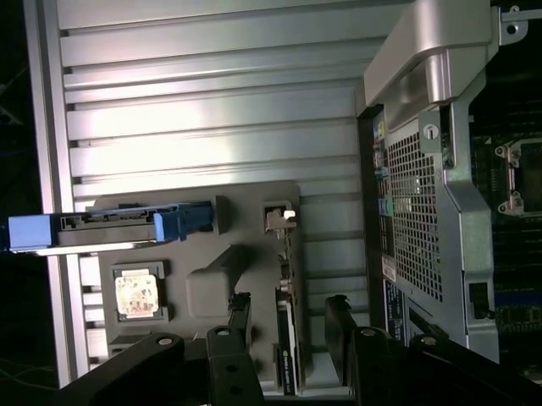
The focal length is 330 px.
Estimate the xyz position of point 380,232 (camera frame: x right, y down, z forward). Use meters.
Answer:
(0.109, 0.025, 0.328)

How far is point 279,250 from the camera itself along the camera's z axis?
0.35 metres

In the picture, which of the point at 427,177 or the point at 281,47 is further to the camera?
the point at 281,47

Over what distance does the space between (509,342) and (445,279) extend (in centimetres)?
20.1

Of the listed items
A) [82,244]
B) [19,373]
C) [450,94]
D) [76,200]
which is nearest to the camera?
[450,94]

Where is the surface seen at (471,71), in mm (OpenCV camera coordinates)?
(109, -74, 178)

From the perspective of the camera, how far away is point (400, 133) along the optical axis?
0.842 ft

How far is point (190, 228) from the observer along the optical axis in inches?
9.72

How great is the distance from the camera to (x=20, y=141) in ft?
3.98

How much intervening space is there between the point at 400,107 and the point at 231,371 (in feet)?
0.81

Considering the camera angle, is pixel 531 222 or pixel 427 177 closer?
pixel 427 177

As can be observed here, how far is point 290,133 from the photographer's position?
1.140ft

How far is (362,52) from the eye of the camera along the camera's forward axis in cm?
33.9

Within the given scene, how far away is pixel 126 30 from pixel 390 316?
407 millimetres

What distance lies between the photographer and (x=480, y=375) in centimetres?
8.1

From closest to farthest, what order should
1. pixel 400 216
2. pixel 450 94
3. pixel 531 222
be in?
pixel 450 94
pixel 400 216
pixel 531 222

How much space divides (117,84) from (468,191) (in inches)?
13.71

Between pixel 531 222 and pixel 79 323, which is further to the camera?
pixel 79 323

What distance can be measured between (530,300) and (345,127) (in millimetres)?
249

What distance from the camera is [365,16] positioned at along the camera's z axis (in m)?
0.34

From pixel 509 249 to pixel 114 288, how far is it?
0.40m

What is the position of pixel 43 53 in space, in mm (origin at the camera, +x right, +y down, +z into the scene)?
(-249, -169, 363)

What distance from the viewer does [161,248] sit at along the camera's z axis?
351 millimetres
